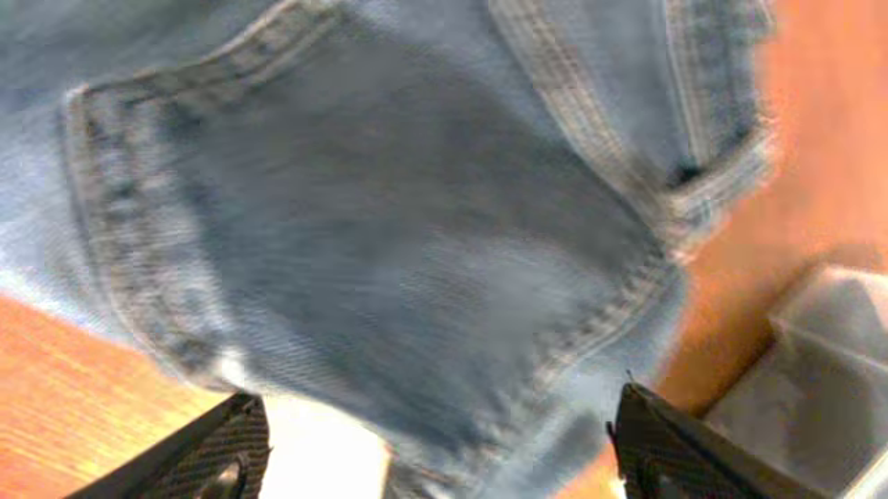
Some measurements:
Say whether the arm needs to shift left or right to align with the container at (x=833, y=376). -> right
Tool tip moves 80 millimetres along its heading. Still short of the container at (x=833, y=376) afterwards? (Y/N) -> Y
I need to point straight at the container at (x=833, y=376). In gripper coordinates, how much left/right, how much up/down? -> right: 247 millimetres; down: 124 millimetres
